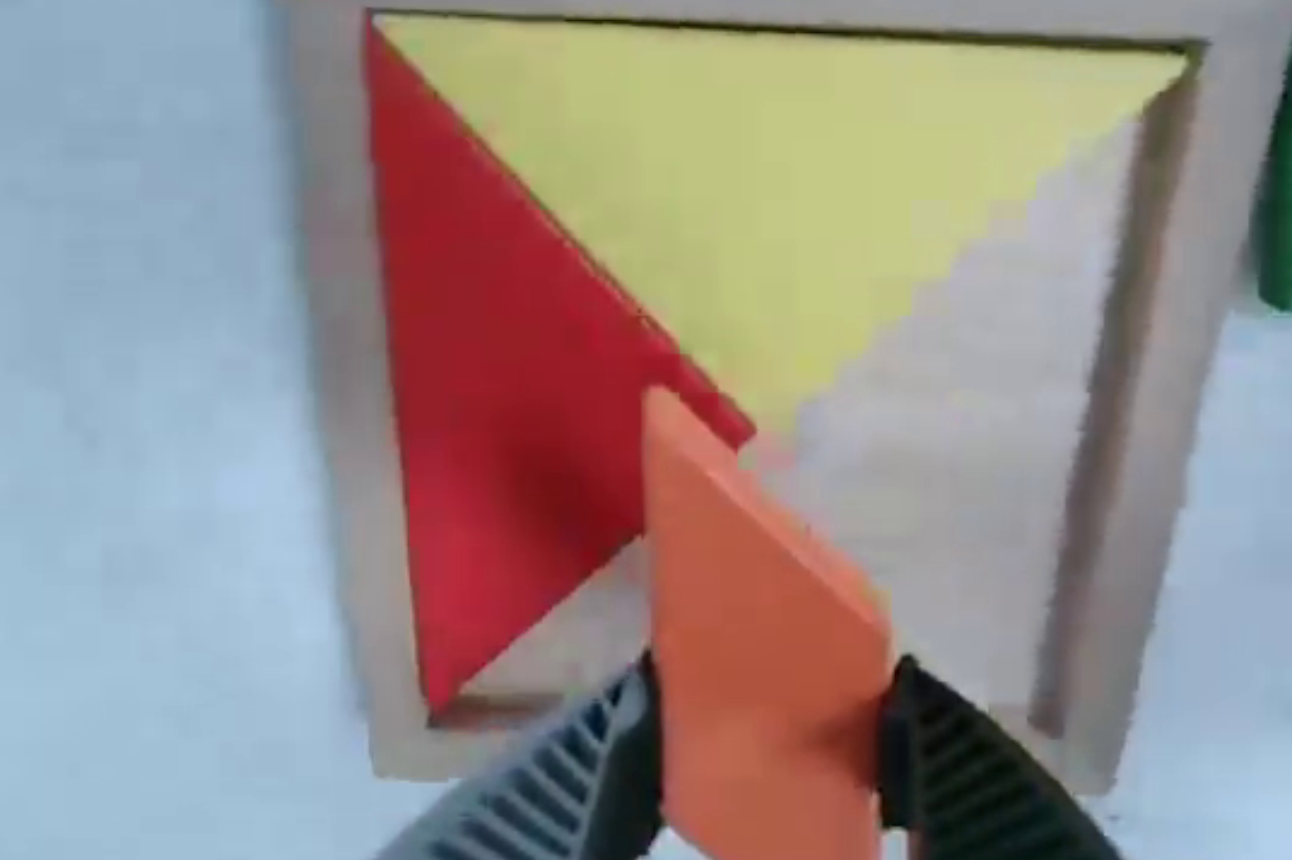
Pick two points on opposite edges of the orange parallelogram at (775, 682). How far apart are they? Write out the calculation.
True span ≈ 2.6 cm
Opposite edges: (662, 690), (890, 675)
Span in pixels = √((890 − 662)² + (690 − 675)²) = 228 px
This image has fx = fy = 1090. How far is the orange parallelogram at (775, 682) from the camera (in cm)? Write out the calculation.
Distance from the camera = focal length × true span / span in pixels = 1090 × 2.6 / 228 = 12.4 cm
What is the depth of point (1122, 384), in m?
0.148
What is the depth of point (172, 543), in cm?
16.8
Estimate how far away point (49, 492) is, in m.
0.165
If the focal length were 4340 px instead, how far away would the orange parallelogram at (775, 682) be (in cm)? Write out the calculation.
Distance from the camera = focal length × true span / span in pixels = 4340 × 2.6 / 228 = 49.5 cm
